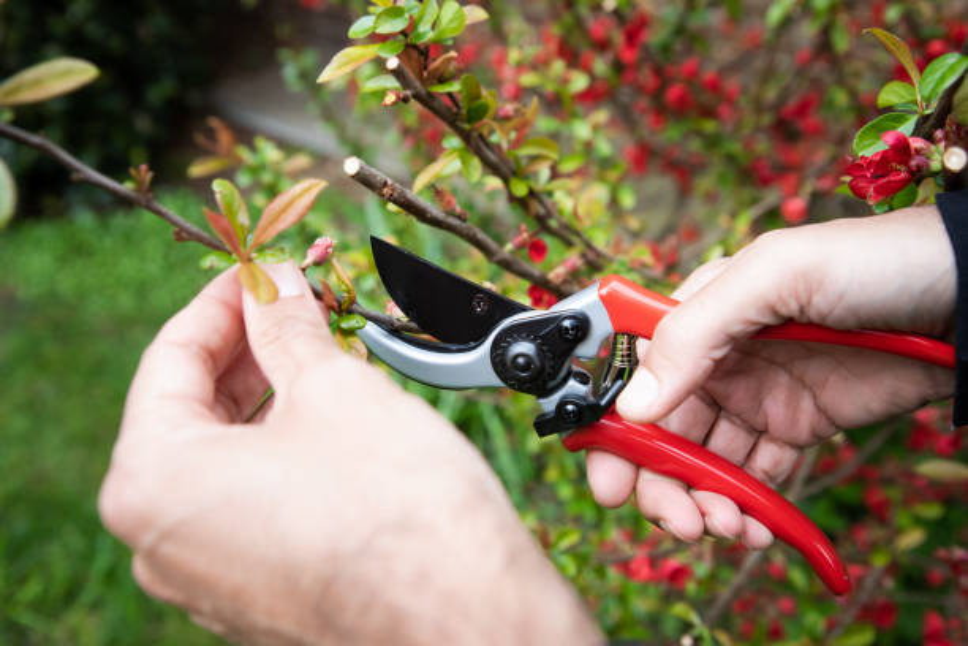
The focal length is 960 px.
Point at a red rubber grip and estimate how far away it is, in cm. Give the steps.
Position in the image: (655, 307)
Edges: (601, 301), (952, 355)
Span in pixels = sqrt((952 - 601)^2 + (355 - 301)^2) = 355 px
Physical span: about 12.5 cm
Depth = focal length * physical span / span in pixels = 960 * 12.5 / 355 = 33.8 cm
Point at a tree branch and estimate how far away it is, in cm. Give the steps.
Position in the image: (449, 225)
Edges: (344, 162), (570, 293)
Span in pixels = sqrt((570 - 344)^2 + (293 - 162)^2) = 261 px
Physical span: about 9.1 cm
Depth = focal length * physical span / span in pixels = 960 * 9.1 / 261 = 33.5 cm
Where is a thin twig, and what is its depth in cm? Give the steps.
Position in the image: (499, 167)
Edges: (388, 59), (603, 268)
Span in pixels = sqrt((603 - 388)^2 + (268 - 59)^2) = 300 px
Physical span: about 11.5 cm
Depth = focal length * physical span / span in pixels = 960 * 11.5 / 300 = 36.8 cm
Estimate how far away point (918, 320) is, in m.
0.323
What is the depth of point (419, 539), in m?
0.276
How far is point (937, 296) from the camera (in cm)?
31.5
